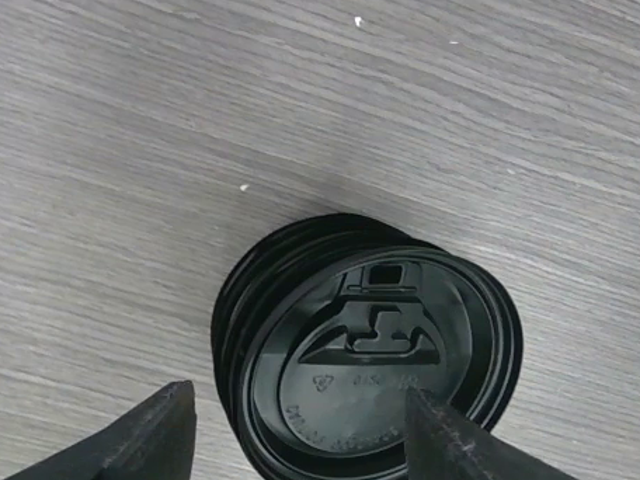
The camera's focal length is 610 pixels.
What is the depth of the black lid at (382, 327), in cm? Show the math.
Actual span: about 8.7 cm
Endpoints: (239, 440), (467, 262)
Apparent span = sqrt((467 - 239)^2 + (440 - 262)^2) = 289 px
Depth = focal length * actual span / apparent span = 610 * 8.7 / 289 = 18.4 cm
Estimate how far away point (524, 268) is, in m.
0.250
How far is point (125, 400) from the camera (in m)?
0.250
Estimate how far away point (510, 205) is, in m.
0.243
